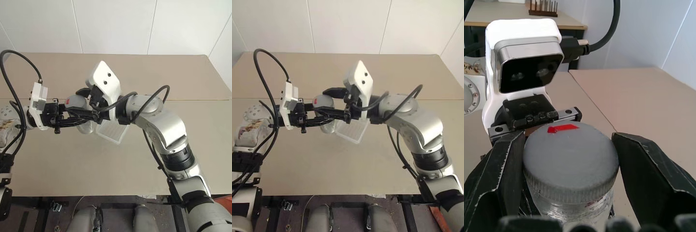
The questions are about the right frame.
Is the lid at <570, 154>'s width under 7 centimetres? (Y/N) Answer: Y.
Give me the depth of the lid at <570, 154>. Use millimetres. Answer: About 93 millimetres.
